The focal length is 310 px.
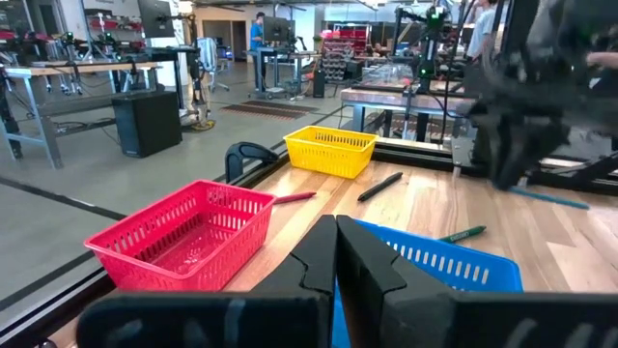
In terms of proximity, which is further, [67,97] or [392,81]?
[67,97]

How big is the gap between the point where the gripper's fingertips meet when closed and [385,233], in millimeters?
200

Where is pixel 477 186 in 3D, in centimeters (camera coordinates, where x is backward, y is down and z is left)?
(-53.6, 1.6, -28.6)

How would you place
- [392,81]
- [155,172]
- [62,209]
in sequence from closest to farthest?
1. [392,81]
2. [62,209]
3. [155,172]

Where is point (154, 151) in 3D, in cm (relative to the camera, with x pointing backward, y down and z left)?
(-307.1, -25.1, 154.9)

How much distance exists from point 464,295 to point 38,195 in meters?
2.941

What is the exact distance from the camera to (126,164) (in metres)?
2.796

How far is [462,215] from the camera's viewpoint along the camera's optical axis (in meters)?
0.441

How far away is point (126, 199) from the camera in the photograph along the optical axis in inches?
86.97

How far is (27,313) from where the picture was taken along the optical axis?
0.799 feet

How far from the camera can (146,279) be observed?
0.828 ft

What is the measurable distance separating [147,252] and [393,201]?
33.3cm

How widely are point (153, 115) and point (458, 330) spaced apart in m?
3.400

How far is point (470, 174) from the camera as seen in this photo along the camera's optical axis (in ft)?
1.873

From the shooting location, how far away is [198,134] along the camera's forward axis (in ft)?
12.070

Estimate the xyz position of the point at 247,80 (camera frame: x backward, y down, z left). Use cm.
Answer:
(-528.0, -162.1, 107.2)

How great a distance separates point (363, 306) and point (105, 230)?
0.289 metres

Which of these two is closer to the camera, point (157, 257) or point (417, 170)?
point (157, 257)

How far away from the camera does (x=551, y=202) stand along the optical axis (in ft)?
1.592

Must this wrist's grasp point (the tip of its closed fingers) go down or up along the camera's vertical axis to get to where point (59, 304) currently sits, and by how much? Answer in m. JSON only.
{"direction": "down", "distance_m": 0.086}

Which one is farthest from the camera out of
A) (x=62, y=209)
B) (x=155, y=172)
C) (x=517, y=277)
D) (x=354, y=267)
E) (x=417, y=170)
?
(x=155, y=172)

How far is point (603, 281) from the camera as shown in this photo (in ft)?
1.051

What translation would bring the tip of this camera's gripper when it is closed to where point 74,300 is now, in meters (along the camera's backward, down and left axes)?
(-0.153, 0.086, 0.211)

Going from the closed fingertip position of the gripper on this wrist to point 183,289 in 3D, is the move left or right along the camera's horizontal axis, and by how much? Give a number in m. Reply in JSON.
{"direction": "left", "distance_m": 0.108}

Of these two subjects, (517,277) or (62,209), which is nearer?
(517,277)

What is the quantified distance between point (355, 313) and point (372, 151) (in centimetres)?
53.1

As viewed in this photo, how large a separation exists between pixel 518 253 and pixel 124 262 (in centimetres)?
40.7
